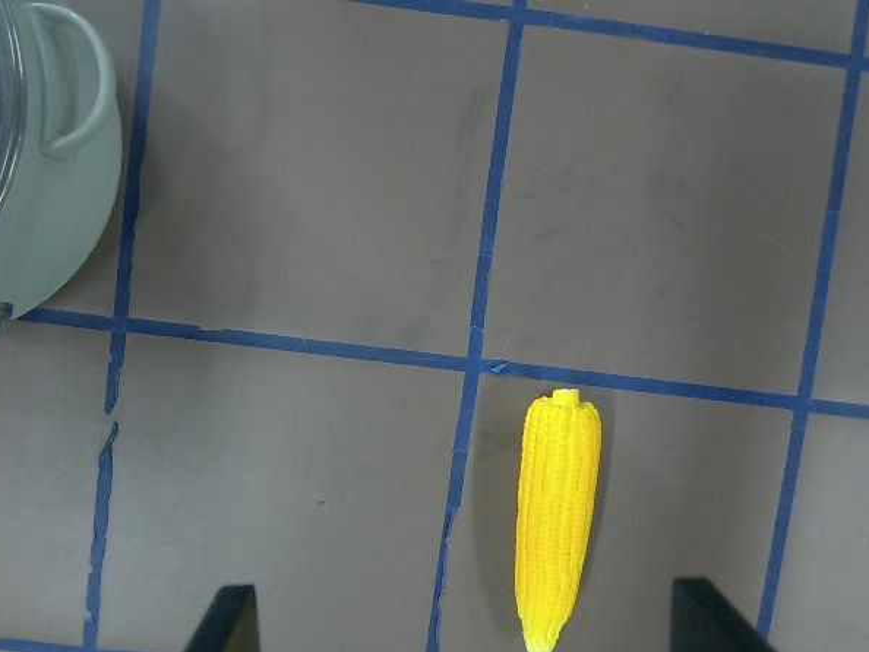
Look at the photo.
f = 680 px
Which direction, right or left, would a robot push the corn to get it to the pot at 28,98?
left
After a forward step of 100mm, would the gripper's fingertips sit short of the pot at 28,98? True or false?
true
Quick one: in the image, is the pot at 28,98 down or up from the corn?
up
